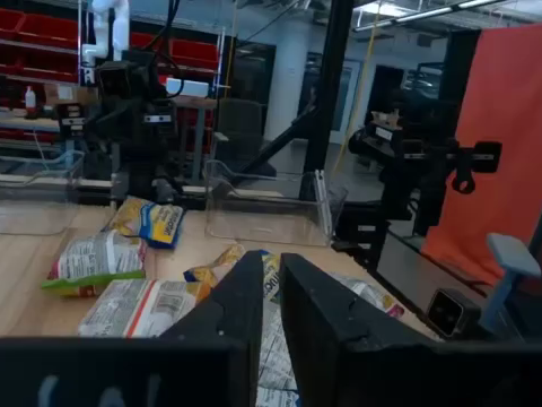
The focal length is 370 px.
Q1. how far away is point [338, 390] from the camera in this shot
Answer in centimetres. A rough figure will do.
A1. About 6 cm from the camera.

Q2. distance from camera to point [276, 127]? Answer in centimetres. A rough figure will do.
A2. Looks like 521 cm.

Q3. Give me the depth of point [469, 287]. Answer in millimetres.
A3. Maybe 2731 mm.

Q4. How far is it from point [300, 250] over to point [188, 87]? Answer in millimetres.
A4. My estimate is 2285 mm.

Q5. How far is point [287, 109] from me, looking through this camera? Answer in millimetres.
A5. Looks like 5212 mm.

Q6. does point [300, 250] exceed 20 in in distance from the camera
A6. Yes.

